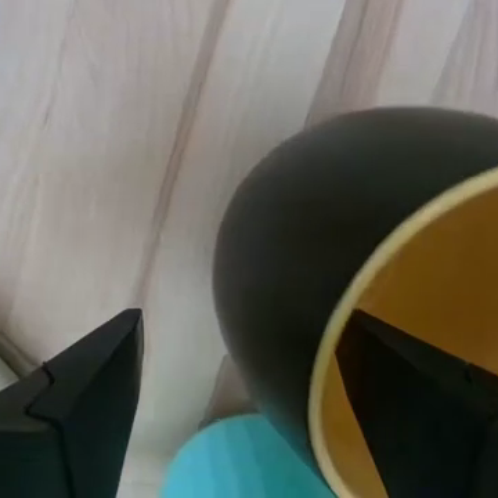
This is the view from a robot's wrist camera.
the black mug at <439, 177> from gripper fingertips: 5.5 cm
